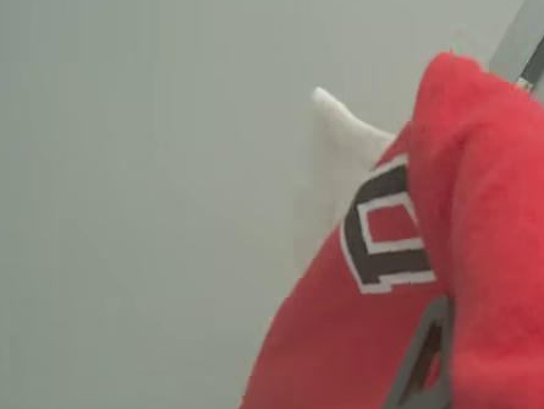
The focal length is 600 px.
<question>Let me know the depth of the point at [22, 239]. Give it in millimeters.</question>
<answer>~648 millimeters</answer>
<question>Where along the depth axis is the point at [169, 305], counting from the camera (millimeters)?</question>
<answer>~638 millimeters</answer>
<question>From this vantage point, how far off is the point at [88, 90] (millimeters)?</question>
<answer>~588 millimeters</answer>
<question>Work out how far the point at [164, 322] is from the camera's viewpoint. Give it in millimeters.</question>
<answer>~645 millimeters</answer>
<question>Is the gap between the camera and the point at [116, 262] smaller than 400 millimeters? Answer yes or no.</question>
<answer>No</answer>
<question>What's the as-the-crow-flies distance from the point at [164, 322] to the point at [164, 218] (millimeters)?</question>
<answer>~110 millimeters</answer>
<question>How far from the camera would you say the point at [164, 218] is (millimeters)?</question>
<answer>~613 millimeters</answer>
